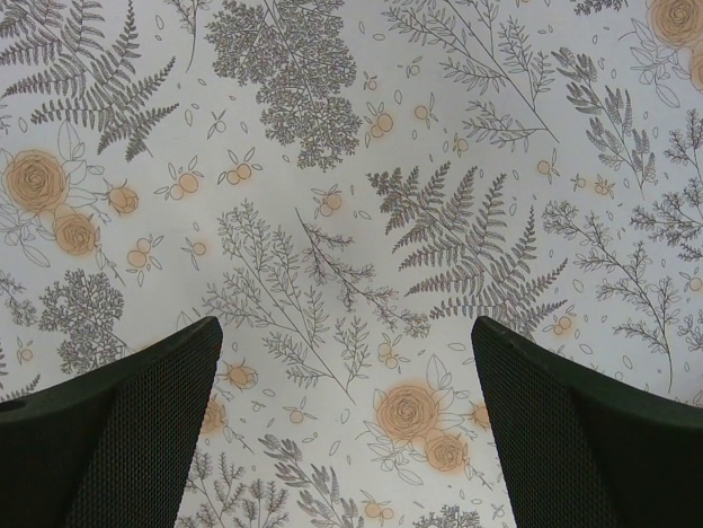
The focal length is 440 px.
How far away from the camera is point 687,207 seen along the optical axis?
295 mm

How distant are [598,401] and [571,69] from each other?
0.893ft

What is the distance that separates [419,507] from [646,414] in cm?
28.8

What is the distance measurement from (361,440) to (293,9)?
0.943ft

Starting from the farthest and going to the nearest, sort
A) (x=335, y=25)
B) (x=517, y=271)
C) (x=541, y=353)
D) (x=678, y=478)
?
(x=517, y=271) > (x=335, y=25) > (x=541, y=353) > (x=678, y=478)

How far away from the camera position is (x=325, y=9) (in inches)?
10.87

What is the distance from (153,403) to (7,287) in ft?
0.877

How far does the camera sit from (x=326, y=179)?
288 mm

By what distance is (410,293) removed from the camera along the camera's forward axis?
298 millimetres

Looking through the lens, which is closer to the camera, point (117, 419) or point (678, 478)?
point (678, 478)

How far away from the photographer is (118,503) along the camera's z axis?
3.30 inches

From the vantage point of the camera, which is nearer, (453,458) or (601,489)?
(601,489)

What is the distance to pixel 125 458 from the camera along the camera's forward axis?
0.086 meters

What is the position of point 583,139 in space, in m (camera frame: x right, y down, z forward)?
(0.152, -0.081, 0.289)

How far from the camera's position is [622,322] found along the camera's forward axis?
30.4 cm

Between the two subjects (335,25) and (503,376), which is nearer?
(503,376)

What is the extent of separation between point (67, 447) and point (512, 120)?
0.291 meters

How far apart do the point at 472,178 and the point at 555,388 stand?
220 mm

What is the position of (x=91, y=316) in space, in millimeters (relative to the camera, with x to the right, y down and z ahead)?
(-175, 35, 294)

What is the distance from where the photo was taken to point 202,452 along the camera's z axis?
1.006ft

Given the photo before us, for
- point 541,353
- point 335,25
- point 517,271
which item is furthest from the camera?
point 517,271

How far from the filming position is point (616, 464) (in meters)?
0.068

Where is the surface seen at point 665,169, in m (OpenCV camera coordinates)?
(0.209, -0.062, 0.292)
